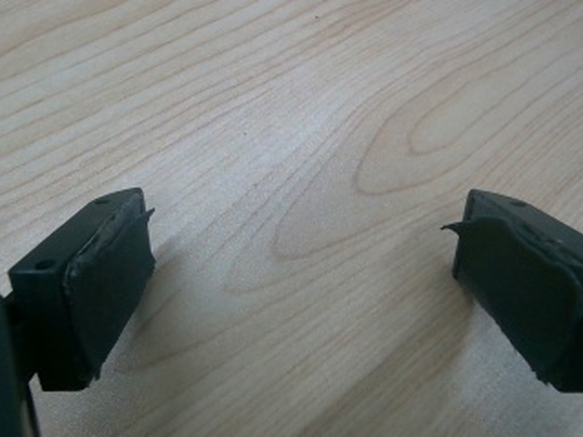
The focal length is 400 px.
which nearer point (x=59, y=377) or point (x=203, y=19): Point (x=59, y=377)
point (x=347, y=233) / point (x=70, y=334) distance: 7 centimeters
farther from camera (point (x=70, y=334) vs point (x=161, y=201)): Point (x=161, y=201)
